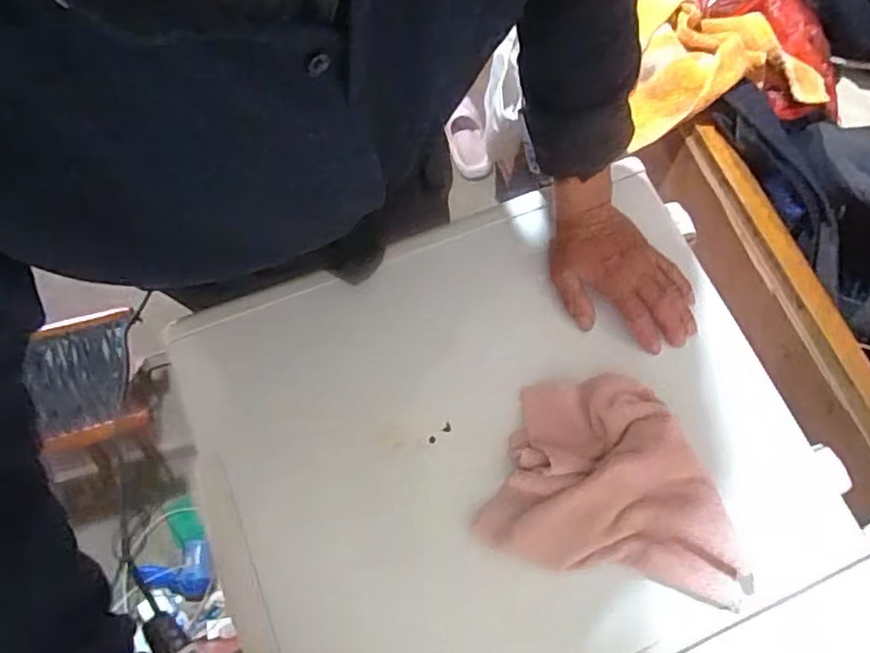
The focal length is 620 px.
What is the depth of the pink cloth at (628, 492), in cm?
52.3
